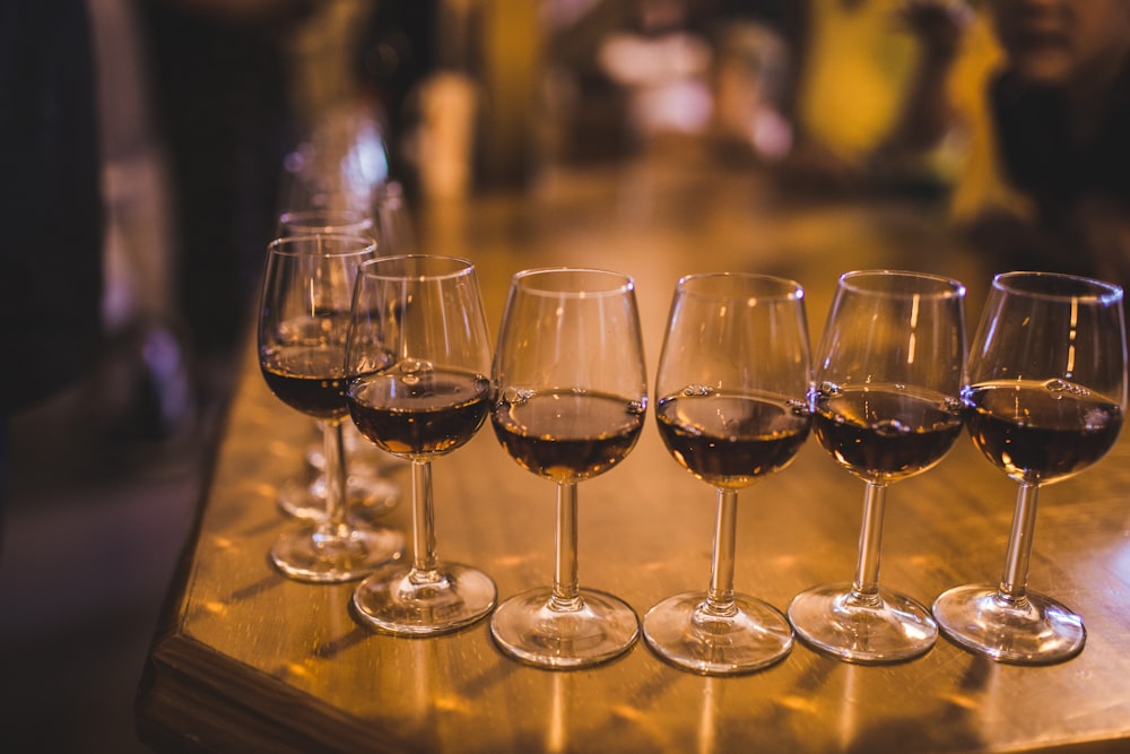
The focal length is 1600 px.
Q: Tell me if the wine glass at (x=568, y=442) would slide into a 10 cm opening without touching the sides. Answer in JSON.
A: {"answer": true}
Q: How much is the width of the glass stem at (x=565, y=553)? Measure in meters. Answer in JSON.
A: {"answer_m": 0.009}
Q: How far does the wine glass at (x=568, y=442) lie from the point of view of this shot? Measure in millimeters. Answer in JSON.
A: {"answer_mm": 646}
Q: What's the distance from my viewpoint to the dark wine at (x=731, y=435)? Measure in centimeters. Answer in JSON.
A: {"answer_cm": 64.5}
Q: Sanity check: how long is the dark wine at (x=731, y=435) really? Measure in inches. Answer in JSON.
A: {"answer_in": 2.4}
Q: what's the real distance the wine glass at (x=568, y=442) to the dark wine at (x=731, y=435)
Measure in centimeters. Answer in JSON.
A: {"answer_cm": 6.6}
